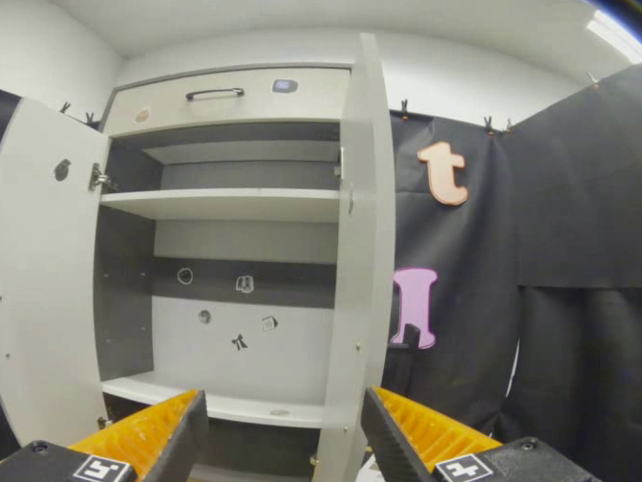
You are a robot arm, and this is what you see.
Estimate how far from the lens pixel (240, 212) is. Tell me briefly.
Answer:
Maybe 0.642 m.
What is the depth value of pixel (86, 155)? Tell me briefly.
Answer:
Its depth is about 0.446 m.
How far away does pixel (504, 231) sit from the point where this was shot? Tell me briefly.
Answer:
1.030 m, roughly.
